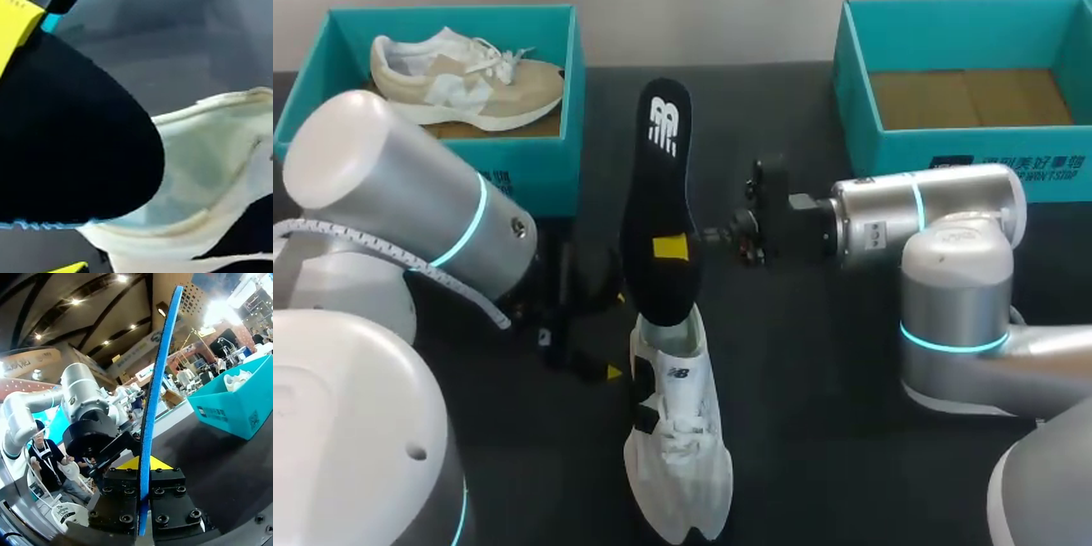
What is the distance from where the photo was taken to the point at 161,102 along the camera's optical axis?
11.37 inches

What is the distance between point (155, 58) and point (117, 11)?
184mm

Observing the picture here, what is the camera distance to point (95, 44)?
15.86 inches

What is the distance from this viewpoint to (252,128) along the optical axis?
4.68 inches

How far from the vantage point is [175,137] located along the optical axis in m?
0.152

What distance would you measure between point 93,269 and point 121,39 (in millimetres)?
318

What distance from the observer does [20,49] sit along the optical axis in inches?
3.55

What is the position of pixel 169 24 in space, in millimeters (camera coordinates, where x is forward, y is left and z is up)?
(382, -44, 172)

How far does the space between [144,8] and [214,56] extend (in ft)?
0.652

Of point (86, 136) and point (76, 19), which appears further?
point (76, 19)

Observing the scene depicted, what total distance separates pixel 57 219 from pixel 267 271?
166 mm

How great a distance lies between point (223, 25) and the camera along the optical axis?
1.141 ft

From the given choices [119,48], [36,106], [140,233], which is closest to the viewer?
[36,106]

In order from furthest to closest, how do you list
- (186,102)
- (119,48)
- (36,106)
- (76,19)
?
(76,19) → (119,48) → (186,102) → (36,106)

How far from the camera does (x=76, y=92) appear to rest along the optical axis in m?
0.099

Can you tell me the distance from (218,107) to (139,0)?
410 mm

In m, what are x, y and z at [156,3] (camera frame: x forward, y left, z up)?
(0.438, -0.026, 0.241)

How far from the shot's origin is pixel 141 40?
0.372 m

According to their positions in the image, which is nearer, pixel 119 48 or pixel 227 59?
pixel 227 59

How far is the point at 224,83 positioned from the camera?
28.0cm

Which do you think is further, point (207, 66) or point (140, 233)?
point (207, 66)

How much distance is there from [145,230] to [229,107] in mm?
75

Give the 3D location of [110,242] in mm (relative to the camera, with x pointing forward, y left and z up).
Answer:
(136, 16, -56)
